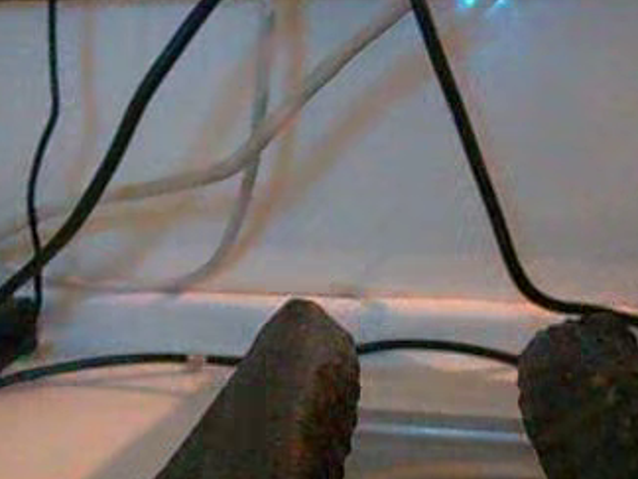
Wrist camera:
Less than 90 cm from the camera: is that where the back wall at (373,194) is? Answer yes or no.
yes
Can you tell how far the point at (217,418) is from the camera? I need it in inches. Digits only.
3.0
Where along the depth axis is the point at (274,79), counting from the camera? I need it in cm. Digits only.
41.6
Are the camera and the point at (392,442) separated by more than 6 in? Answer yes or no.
yes
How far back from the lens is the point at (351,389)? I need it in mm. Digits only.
98
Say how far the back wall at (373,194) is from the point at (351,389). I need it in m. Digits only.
0.325
